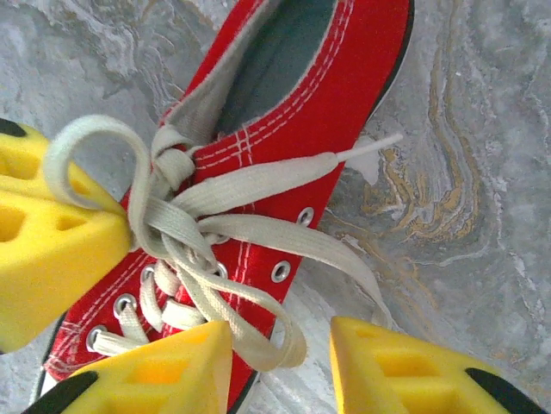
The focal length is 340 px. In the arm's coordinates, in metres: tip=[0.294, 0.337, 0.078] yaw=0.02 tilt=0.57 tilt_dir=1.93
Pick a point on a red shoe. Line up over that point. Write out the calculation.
Red shoe: pixel (287, 85)
Spot straight below the gripper: (307, 297)
Offset right in the picture ~ 0.004 m
Offset up in the picture ~ 0.070 m
Picture right, in the arm's axes = (cos(yaw), sin(yaw)) = (cos(0.02), sin(0.02)) = (1.000, 0.020)
Picture up, in the arm's axes = (-sin(yaw), cos(yaw)) = (-0.020, 1.000)
Move = offset right * picture right + offset up * picture up = 0.004 * (1.000, 0.020) + 0.070 * (-0.020, 1.000) = (0.003, 0.070) m
Target = tip + move = (0.294, 0.337) + (0.003, 0.070) = (0.297, 0.407) m
Length of the move = sqrt(0.003**2 + 0.070**2) = 0.070 m
Lined up to begin with (within 0.02 m)? 0.070 >= 0.02, so no
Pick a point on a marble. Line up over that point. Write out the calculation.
Marble: pixel (444, 211)
Spot straight below the gripper: (307, 297)
Offset right in the picture ~ 0.059 m
Offset up in the picture ~ 0.036 m
Picture right, in the arm's axes = (cos(yaw), sin(yaw)) = (cos(0.02), sin(0.02)) = (1.000, 0.020)
Picture up, in the arm's axes = (-sin(yaw), cos(yaw)) = (-0.020, 1.000)
Move = offset right * picture right + offset up * picture up = 0.059 * (1.000, 0.020) + 0.036 * (-0.020, 1.000) = (0.058, 0.037) m
Target = tip + move = (0.294, 0.337) + (0.058, 0.037) = (0.352, 0.374) m
Length of the move = sqrt(0.058**2 + 0.037**2) = 0.069 m
Lined up to begin with (within 0.02 m)? 0.069 >= 0.02, so no
